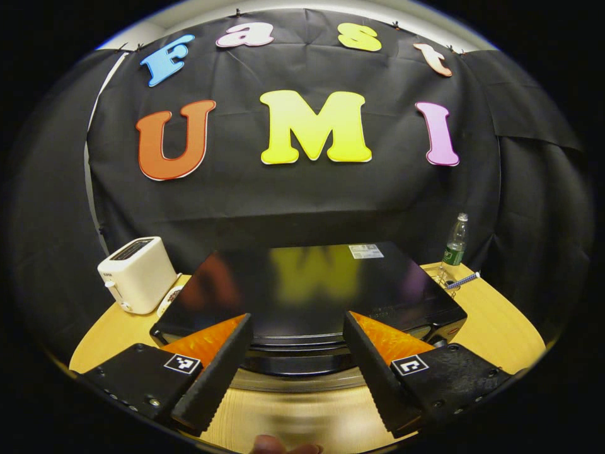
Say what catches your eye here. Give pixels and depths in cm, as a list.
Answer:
- white toaster (137,274): 32.0 cm
- plastic bottle (455,239): 40.0 cm
- black electric oven (305,290): 20.3 cm

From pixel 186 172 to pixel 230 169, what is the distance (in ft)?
0.477

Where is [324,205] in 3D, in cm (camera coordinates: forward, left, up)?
(58.5, -6.4, 7.3)

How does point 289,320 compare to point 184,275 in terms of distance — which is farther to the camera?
point 184,275

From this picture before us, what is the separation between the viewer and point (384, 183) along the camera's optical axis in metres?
0.580

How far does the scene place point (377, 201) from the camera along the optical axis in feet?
1.939

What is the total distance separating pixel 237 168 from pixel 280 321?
1.666 feet

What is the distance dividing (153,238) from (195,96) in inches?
20.41

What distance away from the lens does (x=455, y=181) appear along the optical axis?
55.0cm

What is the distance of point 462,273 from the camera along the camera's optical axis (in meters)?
0.416

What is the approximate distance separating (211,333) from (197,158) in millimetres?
581

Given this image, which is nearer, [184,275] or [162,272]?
[162,272]

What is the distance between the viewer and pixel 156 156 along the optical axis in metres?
0.485

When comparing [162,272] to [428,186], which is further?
[428,186]

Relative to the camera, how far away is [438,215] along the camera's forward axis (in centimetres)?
59.4

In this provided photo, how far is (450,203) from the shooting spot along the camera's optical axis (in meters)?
0.575

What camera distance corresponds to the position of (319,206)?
58.5 cm

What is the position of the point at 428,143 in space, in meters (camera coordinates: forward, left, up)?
(0.532, -0.429, 0.327)
